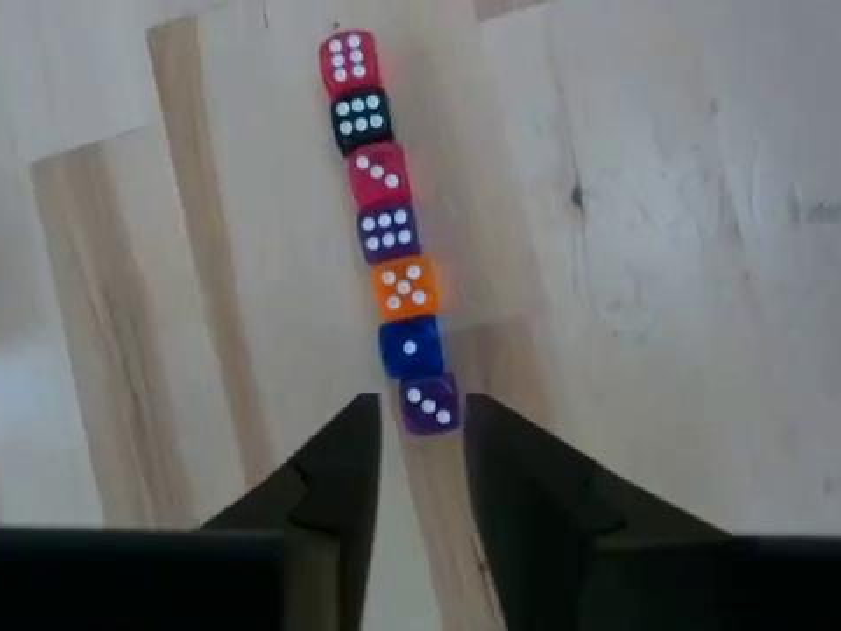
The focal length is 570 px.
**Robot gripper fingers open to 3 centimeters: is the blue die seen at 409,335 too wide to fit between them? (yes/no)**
No.

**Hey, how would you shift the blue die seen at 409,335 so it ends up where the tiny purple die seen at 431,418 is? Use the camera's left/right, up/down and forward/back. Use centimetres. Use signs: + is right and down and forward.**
(0.5, 1.9, -0.2)

